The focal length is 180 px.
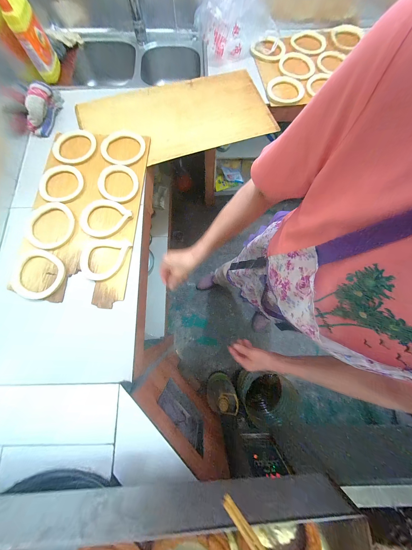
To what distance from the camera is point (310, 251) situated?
225mm

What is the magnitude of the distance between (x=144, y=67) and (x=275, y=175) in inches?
57.94

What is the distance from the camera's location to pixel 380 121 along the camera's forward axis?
0.430 ft

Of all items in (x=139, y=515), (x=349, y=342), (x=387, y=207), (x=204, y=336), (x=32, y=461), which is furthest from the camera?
(x=204, y=336)

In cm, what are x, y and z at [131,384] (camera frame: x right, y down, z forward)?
(-23.1, 34.0, 56.2)

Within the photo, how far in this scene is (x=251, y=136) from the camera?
77.8 centimetres

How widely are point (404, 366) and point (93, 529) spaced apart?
583 mm

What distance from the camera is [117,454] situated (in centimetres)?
49.1

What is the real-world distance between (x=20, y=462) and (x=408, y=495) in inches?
40.22

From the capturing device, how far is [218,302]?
138.5 cm

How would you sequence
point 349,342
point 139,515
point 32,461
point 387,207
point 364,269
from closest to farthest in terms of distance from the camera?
point 387,207 → point 364,269 → point 349,342 → point 139,515 → point 32,461

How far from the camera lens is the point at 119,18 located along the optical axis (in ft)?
3.423

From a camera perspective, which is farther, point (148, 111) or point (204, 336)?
point (204, 336)

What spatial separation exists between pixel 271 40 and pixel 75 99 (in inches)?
40.01

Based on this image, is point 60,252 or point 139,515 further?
point 60,252

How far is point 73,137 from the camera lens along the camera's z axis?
75.5cm

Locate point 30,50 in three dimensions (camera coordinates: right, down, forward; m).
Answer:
(-0.742, -0.943, 0.762)

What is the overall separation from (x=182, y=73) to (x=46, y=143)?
37.36 inches

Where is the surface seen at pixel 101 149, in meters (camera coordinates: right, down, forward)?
(-0.418, -0.504, 0.725)

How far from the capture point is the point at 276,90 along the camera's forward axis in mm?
844

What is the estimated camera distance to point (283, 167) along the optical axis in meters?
0.238

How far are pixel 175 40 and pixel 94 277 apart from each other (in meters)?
1.325

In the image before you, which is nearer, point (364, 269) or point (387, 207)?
point (387, 207)
